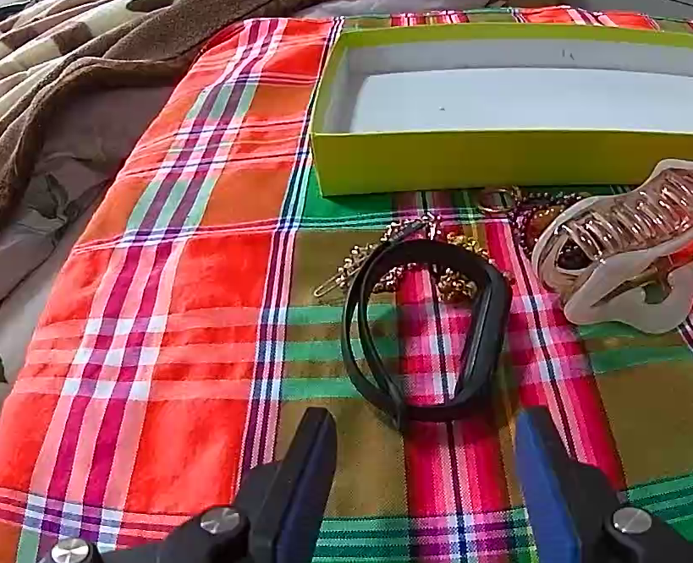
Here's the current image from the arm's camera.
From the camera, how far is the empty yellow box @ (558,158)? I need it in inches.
around 8.6 inches
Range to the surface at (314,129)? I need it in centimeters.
around 23.8 centimeters
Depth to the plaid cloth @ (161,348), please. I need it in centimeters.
around 19.5 centimeters
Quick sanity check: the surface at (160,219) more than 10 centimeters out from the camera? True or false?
true
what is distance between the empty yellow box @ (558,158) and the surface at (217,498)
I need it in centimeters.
around 19.8 centimeters
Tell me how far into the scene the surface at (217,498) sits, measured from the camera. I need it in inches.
around 5.9 inches
